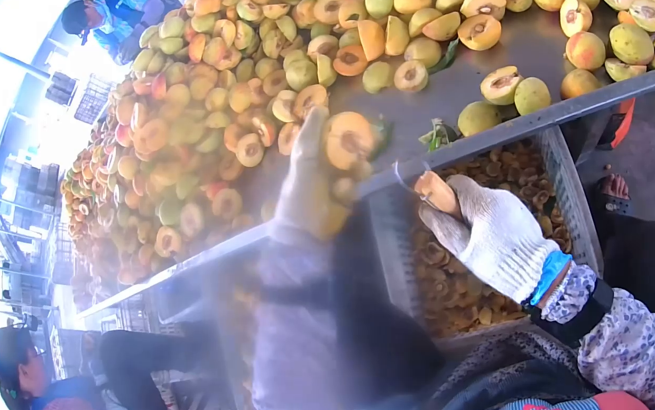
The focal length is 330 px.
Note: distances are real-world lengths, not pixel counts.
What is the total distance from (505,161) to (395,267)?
33.3 cm

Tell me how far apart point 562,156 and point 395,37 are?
0.322m

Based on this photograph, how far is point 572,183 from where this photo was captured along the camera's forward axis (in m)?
0.393

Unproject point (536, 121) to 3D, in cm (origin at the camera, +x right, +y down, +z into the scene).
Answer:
(22.1, -9.3, 29.0)

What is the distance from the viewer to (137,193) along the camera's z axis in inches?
25.94

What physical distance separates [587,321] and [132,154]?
85.0 centimetres

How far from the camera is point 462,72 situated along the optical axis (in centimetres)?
41.5

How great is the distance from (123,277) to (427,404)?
2.502 feet

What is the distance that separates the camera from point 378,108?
472 mm

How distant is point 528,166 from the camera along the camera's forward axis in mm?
595

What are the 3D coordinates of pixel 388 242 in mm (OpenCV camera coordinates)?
(104, 63, 546)

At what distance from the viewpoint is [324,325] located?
1.035 feet

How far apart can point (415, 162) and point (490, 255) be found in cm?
19.8

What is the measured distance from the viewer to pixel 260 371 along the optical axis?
0.980 feet

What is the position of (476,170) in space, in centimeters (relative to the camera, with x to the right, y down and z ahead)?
(30.4, -7.2, 61.6)

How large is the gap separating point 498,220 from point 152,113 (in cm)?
64.2

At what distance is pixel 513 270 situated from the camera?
0.228m

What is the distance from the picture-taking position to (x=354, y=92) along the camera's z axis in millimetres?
508
